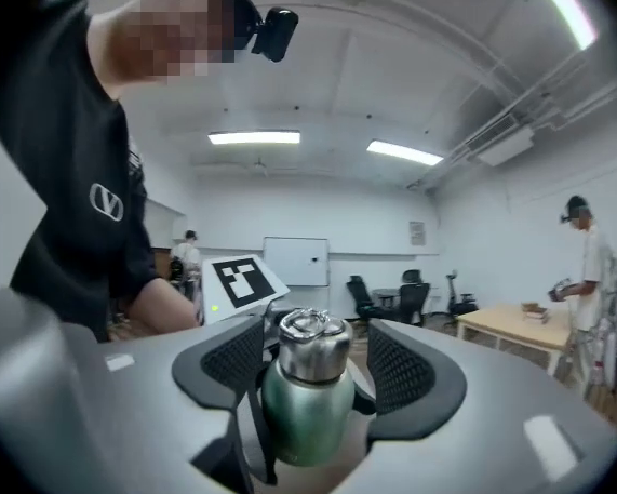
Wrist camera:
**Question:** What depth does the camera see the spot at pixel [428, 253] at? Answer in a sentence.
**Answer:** From the lens, the spot at pixel [428, 253] is about 133.4 in away.

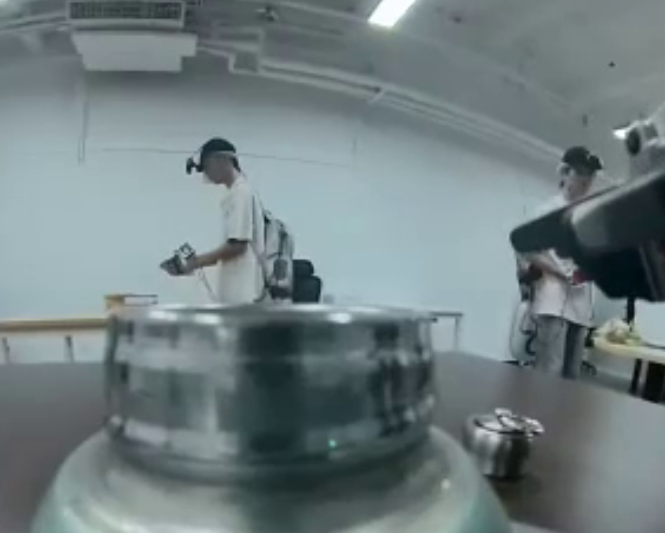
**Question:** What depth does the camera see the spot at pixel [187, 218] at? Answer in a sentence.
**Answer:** From the lens, the spot at pixel [187, 218] is about 127.0 in away.

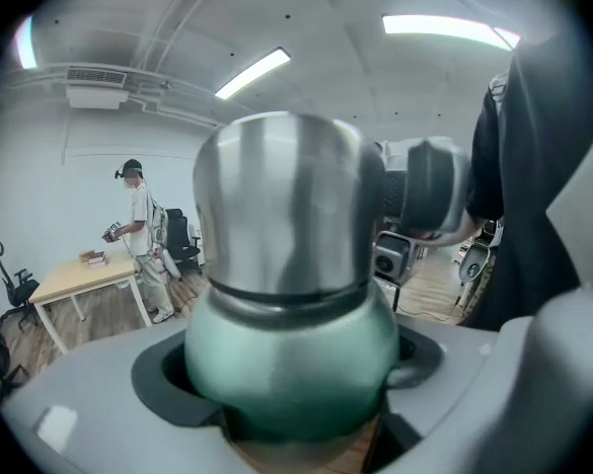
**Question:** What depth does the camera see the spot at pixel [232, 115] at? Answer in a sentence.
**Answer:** From the lens, the spot at pixel [232, 115] is about 111.0 in away.

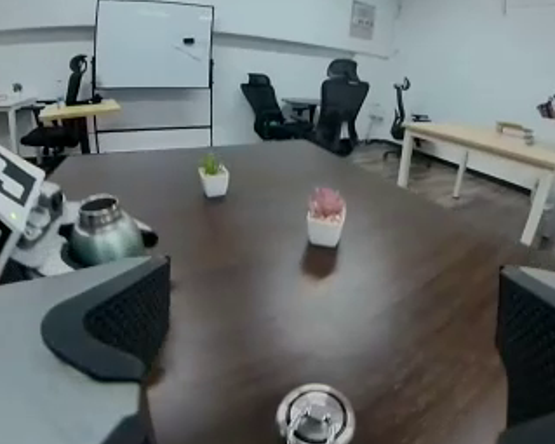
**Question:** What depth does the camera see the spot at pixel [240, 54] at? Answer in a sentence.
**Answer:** From the lens, the spot at pixel [240, 54] is about 109.1 in away.

